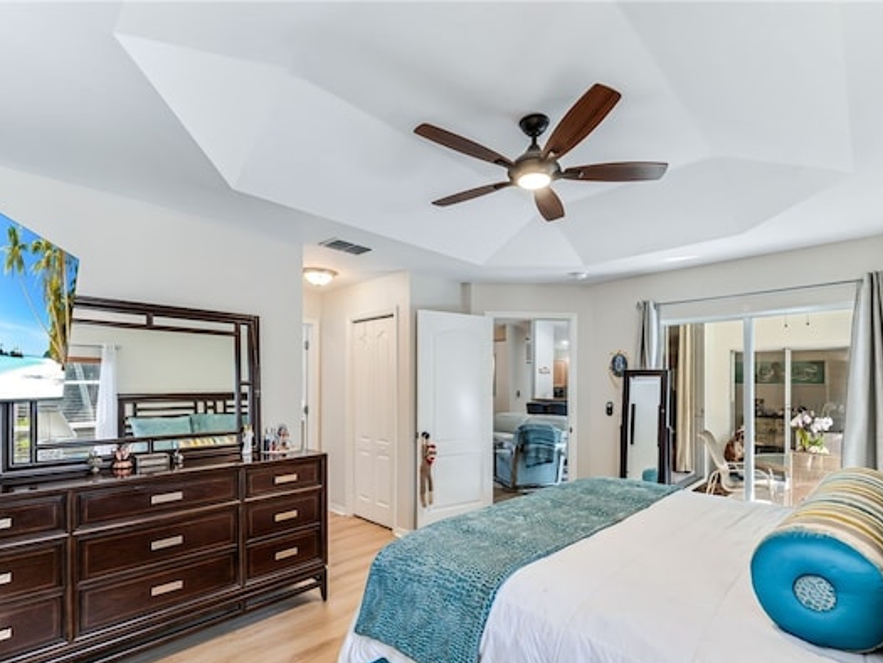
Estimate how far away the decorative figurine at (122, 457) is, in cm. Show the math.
Edge pixels: (122, 443), (122, 476)
Real size ≈ 17.0 cm
Apparent size = 476 - 443 = 33 px
Focal length ≈ 480 px
Depth = focal length · real size / apparent size = 480 · 17.0 / 33 = 247.3 cm
